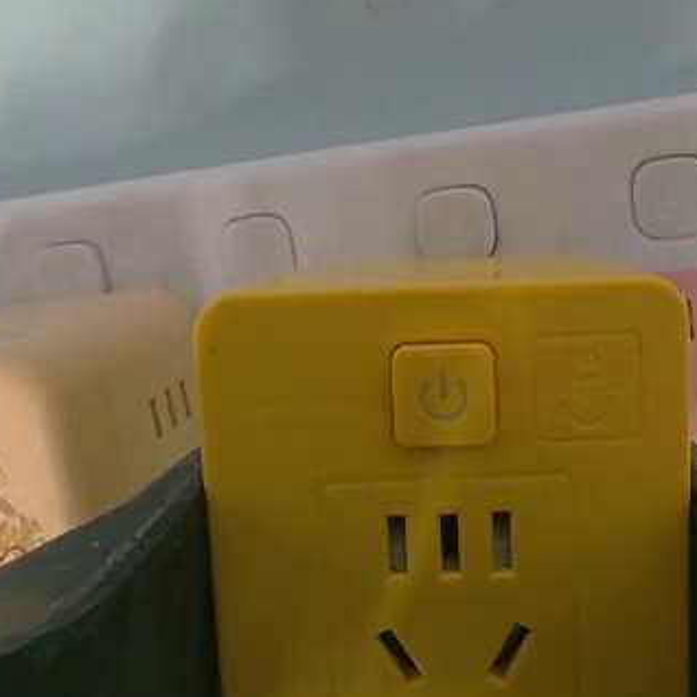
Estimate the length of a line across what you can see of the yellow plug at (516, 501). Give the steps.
Real size: about 5.7 cm
Edge pixels: (210, 515), (687, 494)
Apparent size = sqrt((687 - 210)^2 + (515 - 494)^2) = 477 px
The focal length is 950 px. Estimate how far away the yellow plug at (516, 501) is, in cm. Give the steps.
Depth = focal length * real size / apparent size = 950 * 5.7 / 477 = 11.4 cm
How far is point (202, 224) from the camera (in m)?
0.194
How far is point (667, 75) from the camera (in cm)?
20.3
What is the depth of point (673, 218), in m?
0.180
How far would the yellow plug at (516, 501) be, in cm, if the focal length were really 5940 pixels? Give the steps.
Depth = focal length * real size / apparent size = 5940 * 5.7 / 477 = 71.0 cm
